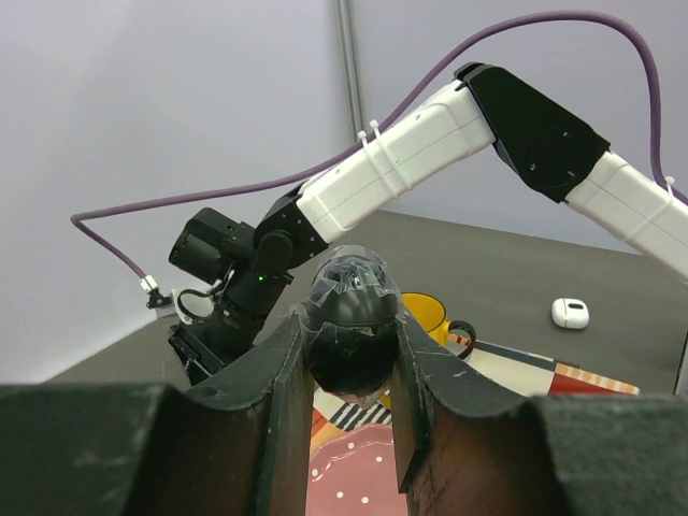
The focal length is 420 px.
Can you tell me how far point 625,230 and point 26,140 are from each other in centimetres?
73.0

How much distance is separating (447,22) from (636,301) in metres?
0.60

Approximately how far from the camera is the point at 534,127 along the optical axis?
33.9 centimetres

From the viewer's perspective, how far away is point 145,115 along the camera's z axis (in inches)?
26.76

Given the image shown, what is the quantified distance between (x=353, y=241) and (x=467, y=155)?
0.55 meters

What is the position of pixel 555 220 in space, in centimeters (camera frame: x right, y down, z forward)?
(40.9, -7.5, 83.1)

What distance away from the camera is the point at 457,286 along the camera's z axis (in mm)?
696

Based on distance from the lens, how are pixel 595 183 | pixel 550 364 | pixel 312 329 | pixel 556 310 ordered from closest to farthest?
pixel 312 329
pixel 595 183
pixel 550 364
pixel 556 310

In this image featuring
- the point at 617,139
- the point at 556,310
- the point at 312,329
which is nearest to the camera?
the point at 312,329

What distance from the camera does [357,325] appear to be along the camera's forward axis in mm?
100

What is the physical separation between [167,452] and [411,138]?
35.9 cm

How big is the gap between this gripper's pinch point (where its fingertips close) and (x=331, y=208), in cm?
26.0

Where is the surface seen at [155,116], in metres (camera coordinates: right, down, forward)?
(-0.322, -0.235, 0.690)

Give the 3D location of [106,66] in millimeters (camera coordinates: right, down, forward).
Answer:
(-363, -288, 622)

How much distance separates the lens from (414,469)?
74 mm

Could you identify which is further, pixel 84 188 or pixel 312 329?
pixel 84 188

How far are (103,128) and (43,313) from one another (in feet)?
0.97

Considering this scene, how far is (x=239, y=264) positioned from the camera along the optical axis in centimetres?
43.8

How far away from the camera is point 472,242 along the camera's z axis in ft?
2.72

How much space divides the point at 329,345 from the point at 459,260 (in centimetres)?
70.3

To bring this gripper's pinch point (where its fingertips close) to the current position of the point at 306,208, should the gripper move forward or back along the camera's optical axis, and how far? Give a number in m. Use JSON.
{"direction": "forward", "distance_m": 0.249}

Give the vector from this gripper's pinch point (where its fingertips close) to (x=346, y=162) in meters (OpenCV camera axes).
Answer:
(-0.004, -0.108, 0.242)

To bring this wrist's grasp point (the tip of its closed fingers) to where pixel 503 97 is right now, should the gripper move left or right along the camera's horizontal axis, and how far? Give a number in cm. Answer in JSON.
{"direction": "right", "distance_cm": 12.3}

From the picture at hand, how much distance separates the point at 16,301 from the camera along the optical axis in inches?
23.67

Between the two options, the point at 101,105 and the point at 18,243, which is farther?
the point at 101,105

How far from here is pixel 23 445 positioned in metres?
0.03

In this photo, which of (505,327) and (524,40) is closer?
(505,327)
